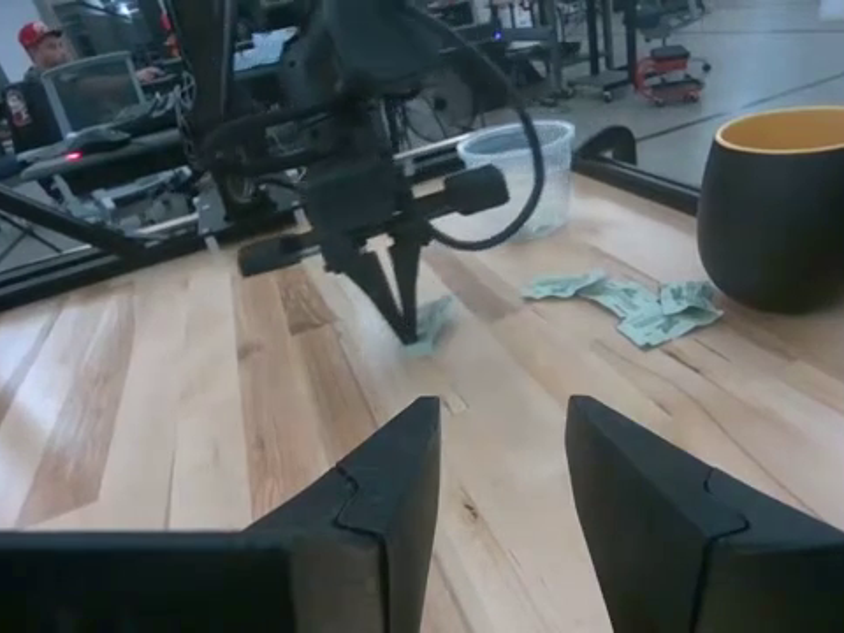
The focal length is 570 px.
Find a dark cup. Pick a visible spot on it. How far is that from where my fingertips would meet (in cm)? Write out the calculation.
Where the fingertips would meet: at (505, 416), depth ≈ 10.9 cm
Dark cup: at (797, 203), depth ≈ 30.3 cm
Forward = object depth - fingertip depth = 30.3 - 10.9 = 19.4 cm
Right of the fingertips ≈ 17.5 cm
Down from the fingertips ≈ -8.1 cm
Total distance = √(forward² + right² + down²) = √(19.4² + 17.5² + (-8.1)²) = 27.4 cm
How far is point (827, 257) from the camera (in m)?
0.31
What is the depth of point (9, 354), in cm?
53.4
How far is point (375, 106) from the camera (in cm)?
33.5
